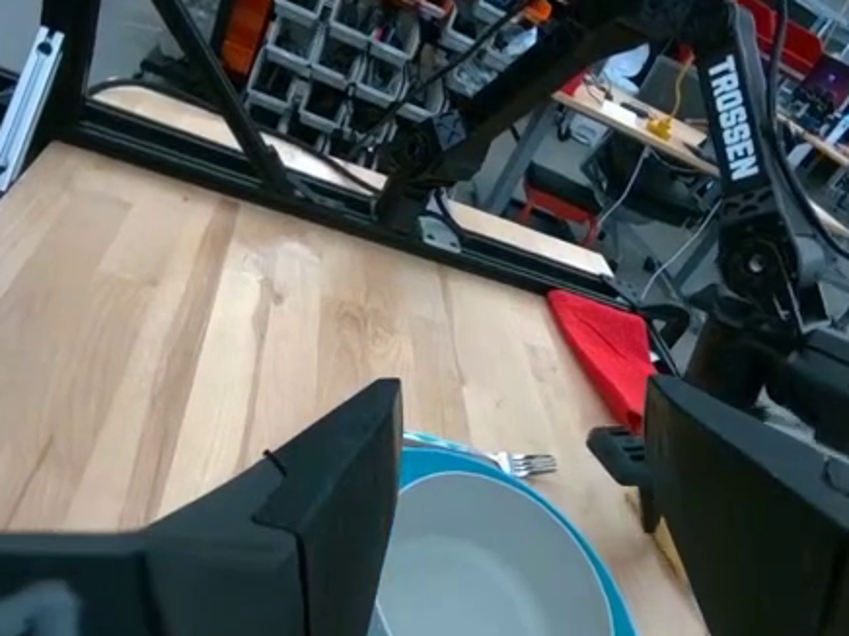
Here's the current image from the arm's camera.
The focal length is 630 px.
To bring the jaws onto the bowl at pixel (493, 576) vertically in the wrist view, the gripper should travel 28.0 cm down.
The axial distance from the jaws to the bowl at pixel (493, 576) is 24.2 cm.
